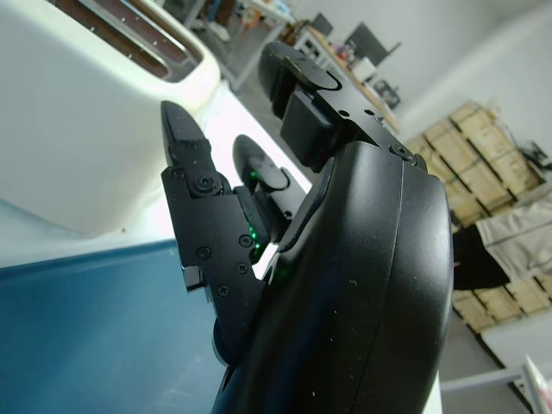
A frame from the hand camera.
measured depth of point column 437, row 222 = 6.7 cm
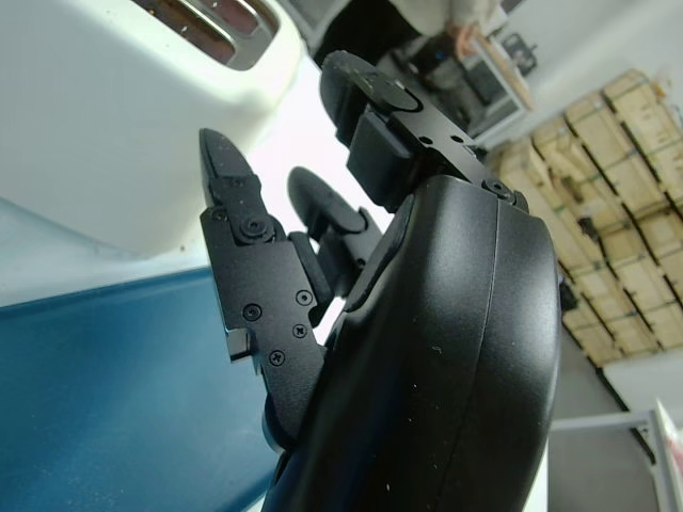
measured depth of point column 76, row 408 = 18.3 cm
